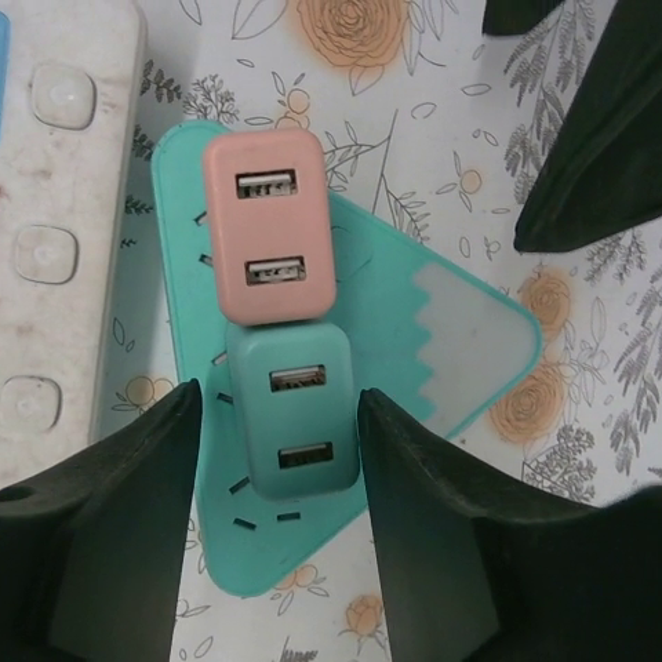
Would a line sliding down from the top of the photo reach the pink plug near <271, 228> before the teal plug near <293, 370>?
yes
If the pink plug near <271, 228> is struck on the side facing away from the unheld socket, which way does it get knocked from the camera's view, right or left?
right
If you stood facing the lens, would the unheld socket be on your right compared to the pink plug near <271, 228>?
no
If the true camera distance of the unheld socket were mistakenly recorded as the distance of the pink plug near <271, 228>, would the recorded value for the pink plug near <271, 228> be too high or too low?
too high
